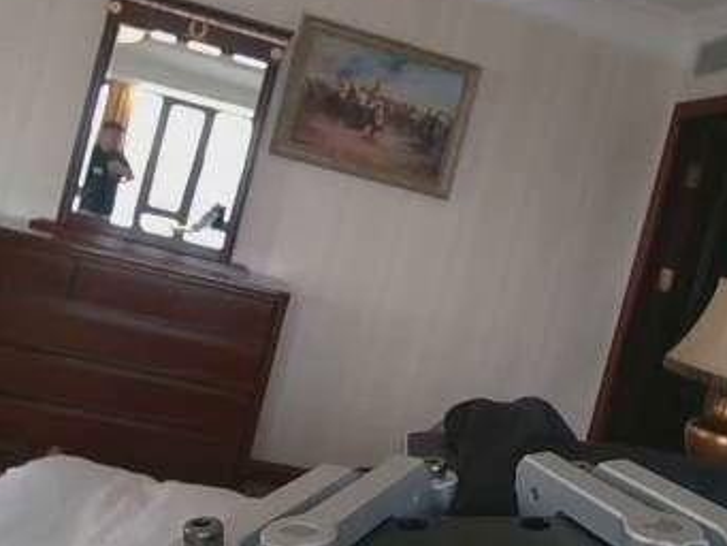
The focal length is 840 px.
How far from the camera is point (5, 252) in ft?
9.73

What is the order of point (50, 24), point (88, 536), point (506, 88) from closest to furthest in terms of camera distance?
point (88, 536), point (50, 24), point (506, 88)

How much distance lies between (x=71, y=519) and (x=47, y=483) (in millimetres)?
136

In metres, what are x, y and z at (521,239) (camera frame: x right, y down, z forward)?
(0.716, -0.151, 3.773)

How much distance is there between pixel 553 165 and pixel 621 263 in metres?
0.57

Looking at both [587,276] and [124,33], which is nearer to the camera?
[124,33]

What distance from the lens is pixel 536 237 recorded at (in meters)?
3.78

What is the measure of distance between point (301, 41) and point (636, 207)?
1703 millimetres

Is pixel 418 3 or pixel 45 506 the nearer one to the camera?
pixel 45 506

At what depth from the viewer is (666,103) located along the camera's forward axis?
3826mm

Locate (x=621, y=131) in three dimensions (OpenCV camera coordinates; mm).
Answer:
(1192, -656, 3803)

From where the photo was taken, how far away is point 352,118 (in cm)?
357.7

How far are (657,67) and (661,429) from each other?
1654 millimetres

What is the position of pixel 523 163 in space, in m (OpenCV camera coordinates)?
(0.721, -0.495, 3.738)

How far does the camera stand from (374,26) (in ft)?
11.69

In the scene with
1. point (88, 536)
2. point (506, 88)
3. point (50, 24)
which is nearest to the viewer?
point (88, 536)

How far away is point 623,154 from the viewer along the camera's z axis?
3814 millimetres

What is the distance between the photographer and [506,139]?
371.3cm

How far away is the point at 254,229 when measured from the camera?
140.36 inches

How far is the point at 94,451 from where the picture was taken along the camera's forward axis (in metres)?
3.07

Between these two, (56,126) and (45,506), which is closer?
(45,506)

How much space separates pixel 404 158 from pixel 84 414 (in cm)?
164.1

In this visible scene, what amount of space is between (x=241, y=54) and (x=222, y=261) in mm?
851
